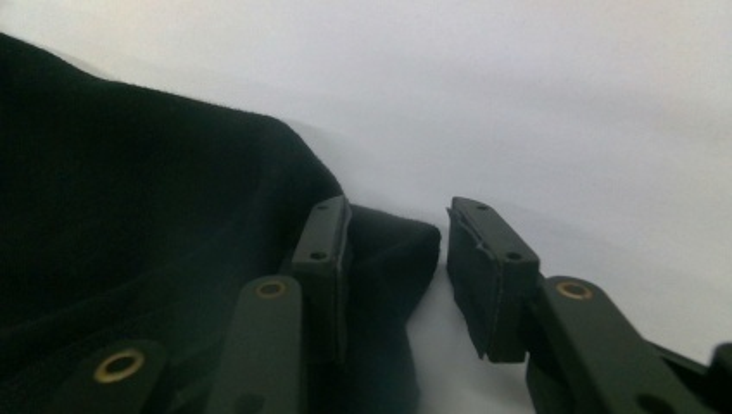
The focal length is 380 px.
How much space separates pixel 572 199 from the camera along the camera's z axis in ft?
0.38

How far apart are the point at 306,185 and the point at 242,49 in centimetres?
9.3

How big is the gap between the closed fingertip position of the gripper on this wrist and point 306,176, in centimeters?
3.2

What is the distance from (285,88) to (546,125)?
3.96 inches

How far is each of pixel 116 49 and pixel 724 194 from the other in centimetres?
25.0

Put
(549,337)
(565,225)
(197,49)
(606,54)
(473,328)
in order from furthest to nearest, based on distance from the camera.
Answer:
(197,49) → (606,54) → (565,225) → (473,328) → (549,337)

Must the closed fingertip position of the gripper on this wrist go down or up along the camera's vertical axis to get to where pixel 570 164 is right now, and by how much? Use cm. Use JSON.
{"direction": "up", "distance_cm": 2.2}

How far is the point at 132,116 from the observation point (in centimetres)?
15.0

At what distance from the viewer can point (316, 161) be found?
0.12m

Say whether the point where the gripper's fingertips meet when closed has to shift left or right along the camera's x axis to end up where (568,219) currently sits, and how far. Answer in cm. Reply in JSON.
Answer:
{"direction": "right", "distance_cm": 5.2}

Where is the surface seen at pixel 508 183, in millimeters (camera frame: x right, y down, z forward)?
(46, -8, 120)

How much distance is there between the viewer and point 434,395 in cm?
10.1

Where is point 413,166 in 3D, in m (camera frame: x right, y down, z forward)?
(0.017, -0.014, 0.128)

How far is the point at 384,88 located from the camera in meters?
0.15

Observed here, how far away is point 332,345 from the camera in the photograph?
2.96 inches

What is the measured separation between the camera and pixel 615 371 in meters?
0.05

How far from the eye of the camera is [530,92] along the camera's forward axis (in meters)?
0.14

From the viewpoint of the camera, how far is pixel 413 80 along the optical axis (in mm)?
146

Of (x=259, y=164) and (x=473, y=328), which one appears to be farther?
(x=259, y=164)

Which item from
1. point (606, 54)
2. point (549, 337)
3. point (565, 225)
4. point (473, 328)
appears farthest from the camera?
point (606, 54)

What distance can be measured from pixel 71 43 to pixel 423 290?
0.22 m

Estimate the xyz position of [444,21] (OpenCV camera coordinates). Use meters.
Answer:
(0.034, -0.079, 0.159)

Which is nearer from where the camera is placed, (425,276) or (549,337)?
(549,337)

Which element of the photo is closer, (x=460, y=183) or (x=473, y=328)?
(x=473, y=328)

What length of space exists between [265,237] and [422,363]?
2.15 inches

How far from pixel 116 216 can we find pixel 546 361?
139 millimetres

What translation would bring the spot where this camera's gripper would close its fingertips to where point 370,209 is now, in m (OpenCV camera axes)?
(-0.007, -0.008, 0.003)
